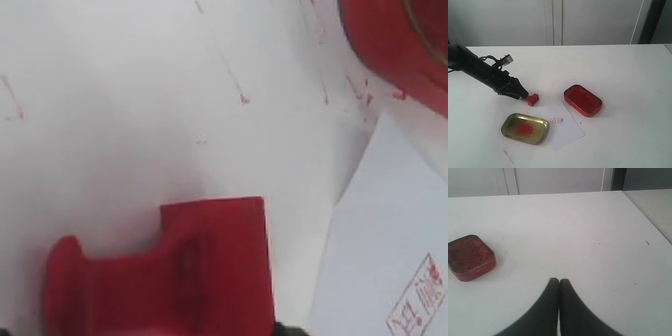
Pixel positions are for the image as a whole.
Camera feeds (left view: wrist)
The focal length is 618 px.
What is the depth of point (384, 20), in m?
0.210
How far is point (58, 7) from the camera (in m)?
0.158
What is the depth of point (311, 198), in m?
0.207
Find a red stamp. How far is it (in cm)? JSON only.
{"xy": [168, 292], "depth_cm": 15.3}
